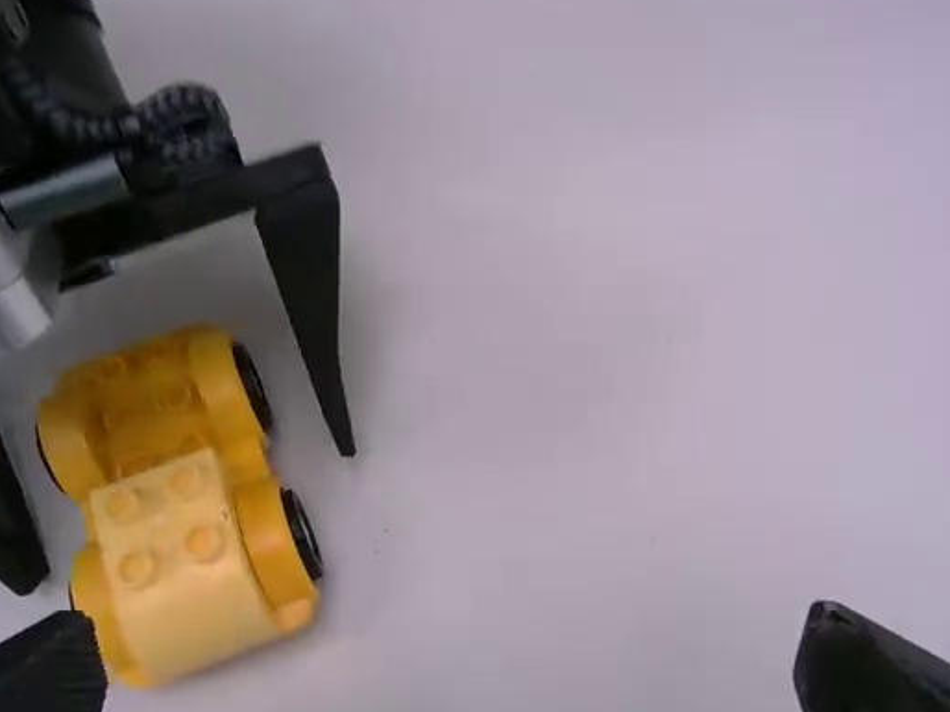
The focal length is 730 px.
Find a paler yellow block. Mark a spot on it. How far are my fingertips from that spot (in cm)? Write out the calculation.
Where the fingertips would meet: pixel (447, 648), depth ≈ 9.5 cm
Paler yellow block: pixel (200, 563), depth ≈ 17.3 cm
Forward = object depth - fingertip depth = 17.3 - 9.5 = 7.8 cm
Right of the fingertips ≈ -5.9 cm
Down from the fingertips ≈ 0.9 cm
Distance = sqrt(forward^2 + right^2 + down^2) = sqrt(7.8^2 + (-5.9)^2 + 0.9^2) = 9.8 cm
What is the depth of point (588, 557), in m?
0.211
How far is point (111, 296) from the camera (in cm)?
24.5
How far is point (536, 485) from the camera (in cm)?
22.0
